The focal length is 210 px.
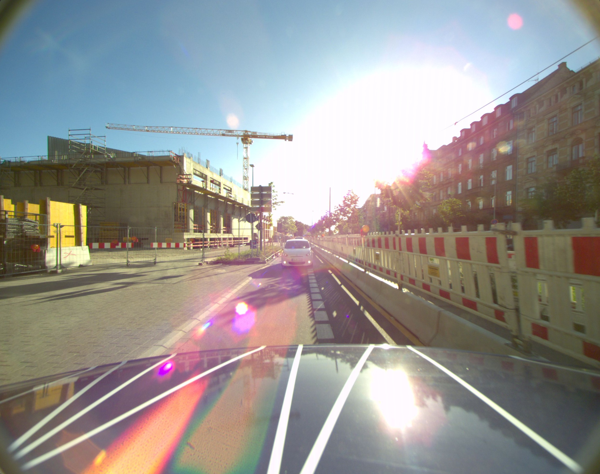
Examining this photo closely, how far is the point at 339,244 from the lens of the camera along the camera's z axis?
9893 mm

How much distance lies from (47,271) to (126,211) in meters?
20.7

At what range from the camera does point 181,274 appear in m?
9.26

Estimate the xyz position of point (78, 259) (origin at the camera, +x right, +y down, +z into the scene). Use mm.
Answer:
(-10640, 979, 10078)

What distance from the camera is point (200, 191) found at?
2597 centimetres

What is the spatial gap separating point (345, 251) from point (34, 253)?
11.9 m

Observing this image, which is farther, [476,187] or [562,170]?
[476,187]

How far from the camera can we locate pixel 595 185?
1011cm

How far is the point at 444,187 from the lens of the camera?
143 feet

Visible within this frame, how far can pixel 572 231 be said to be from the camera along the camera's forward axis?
23.1 m

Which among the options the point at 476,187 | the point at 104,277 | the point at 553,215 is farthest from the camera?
the point at 476,187

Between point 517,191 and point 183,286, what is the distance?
134 ft

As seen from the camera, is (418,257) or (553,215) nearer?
(418,257)

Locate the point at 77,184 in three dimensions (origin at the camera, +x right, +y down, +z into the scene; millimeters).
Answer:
(-24606, -6011, 23140)

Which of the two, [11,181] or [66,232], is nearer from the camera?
[66,232]

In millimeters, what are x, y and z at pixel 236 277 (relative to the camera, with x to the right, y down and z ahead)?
(-2723, 1619, 8878)

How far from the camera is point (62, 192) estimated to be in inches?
1049

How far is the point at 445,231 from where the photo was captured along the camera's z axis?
3888 cm

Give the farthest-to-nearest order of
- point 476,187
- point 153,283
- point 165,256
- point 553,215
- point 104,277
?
point 476,187 → point 553,215 → point 165,256 → point 104,277 → point 153,283

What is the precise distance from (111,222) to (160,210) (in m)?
6.73

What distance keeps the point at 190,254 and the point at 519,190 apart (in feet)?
137

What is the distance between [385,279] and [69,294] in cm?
1008

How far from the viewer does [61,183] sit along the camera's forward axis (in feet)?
87.2
